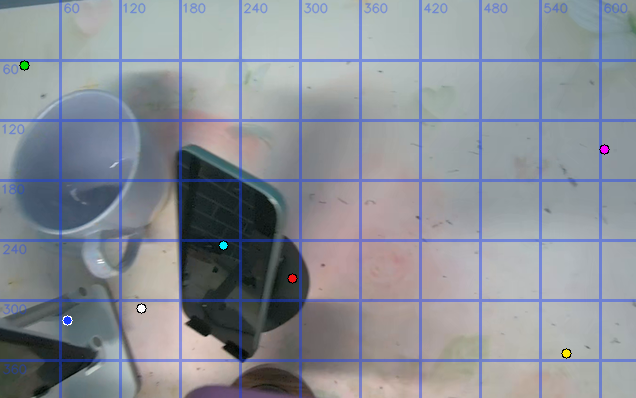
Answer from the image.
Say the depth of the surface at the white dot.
approx. 0.297m

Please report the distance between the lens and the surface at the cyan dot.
approx. 0.194m

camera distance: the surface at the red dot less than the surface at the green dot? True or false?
true

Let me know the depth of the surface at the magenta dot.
approx. 0.285m

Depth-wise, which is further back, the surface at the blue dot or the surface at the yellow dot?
the surface at the blue dot

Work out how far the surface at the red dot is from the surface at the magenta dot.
approx. 0.293m

